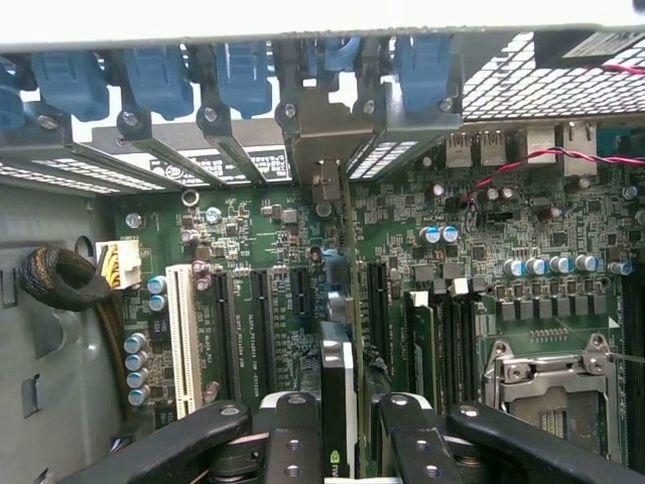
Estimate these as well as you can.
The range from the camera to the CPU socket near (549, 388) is 21.8 cm.
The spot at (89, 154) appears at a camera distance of 11.6 cm.
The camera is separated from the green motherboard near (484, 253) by 21.6 cm.
